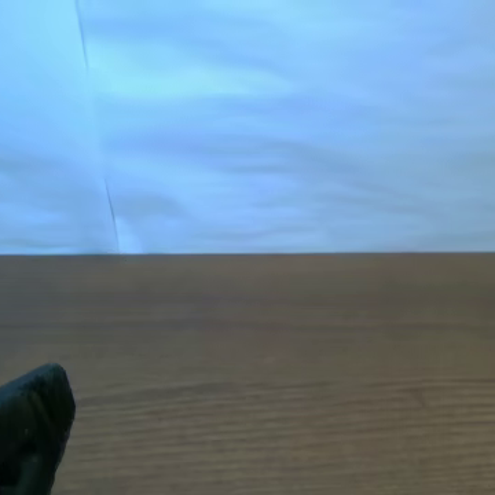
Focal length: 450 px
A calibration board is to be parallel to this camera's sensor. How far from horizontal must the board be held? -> roughly 63°
